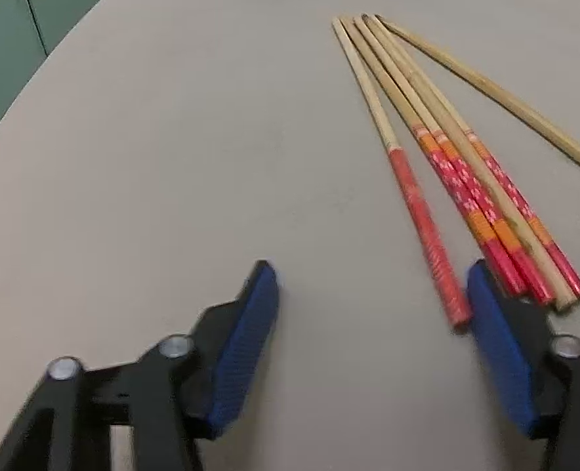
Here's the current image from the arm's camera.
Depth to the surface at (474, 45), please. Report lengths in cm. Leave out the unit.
22.0
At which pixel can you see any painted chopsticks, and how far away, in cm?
(455, 168), 14.7 centimeters
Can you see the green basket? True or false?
false
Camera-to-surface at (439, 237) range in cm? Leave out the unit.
13.5
